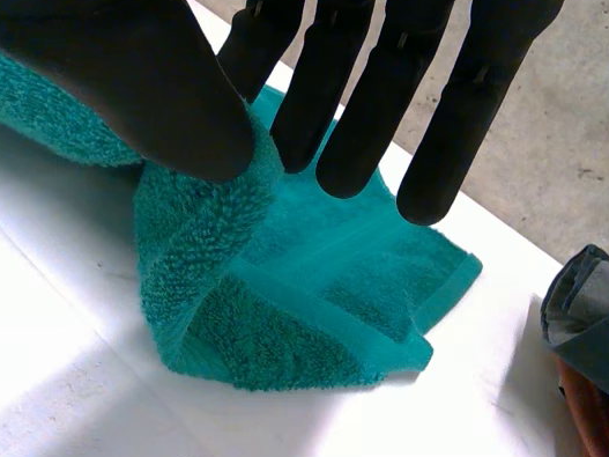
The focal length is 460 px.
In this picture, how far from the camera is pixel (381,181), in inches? 17.2 inches.
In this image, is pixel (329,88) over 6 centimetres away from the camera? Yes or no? Yes.
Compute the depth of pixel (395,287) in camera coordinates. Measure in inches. 11.9 inches.
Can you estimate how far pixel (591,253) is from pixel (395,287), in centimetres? 16.4 centimetres.
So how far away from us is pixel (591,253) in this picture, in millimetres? 349 millimetres.
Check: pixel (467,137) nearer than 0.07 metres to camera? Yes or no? No.
